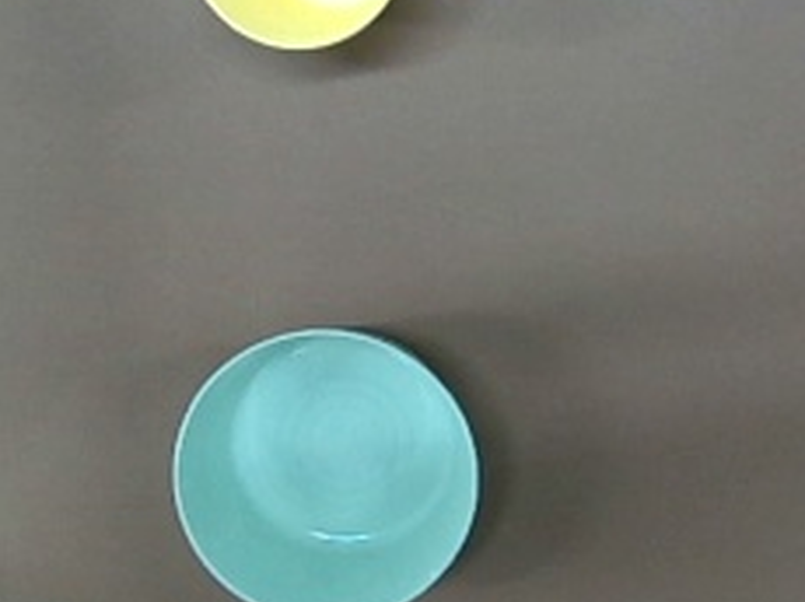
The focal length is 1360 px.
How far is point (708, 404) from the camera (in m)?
0.58
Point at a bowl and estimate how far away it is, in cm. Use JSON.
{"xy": [323, 460], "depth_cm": 58.1}
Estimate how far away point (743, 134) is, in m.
0.56
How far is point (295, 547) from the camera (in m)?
0.58
